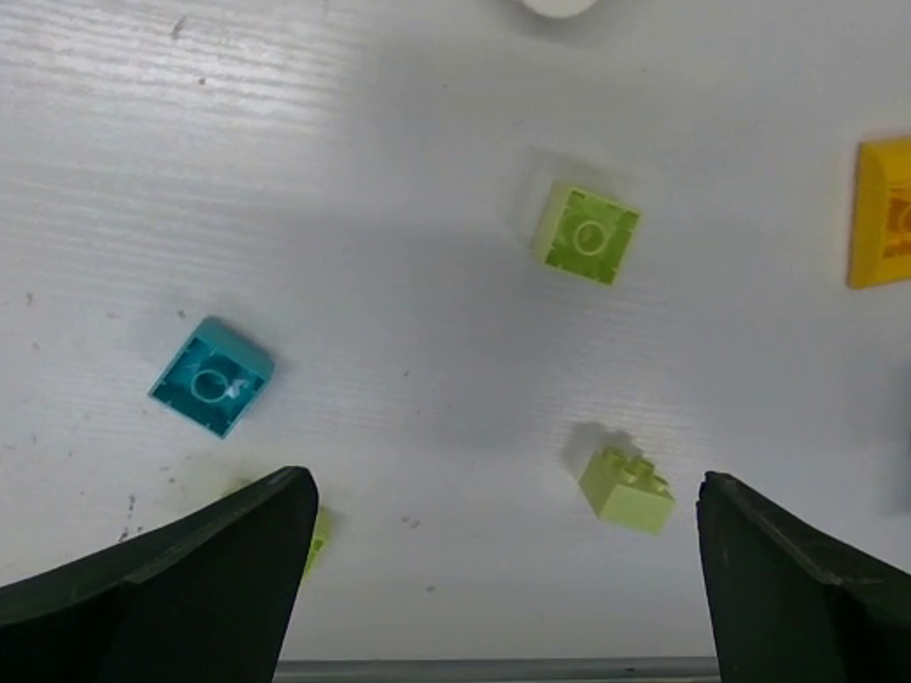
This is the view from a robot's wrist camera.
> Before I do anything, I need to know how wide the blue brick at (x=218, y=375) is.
around 3.1 cm
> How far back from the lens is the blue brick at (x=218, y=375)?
around 26.1 cm
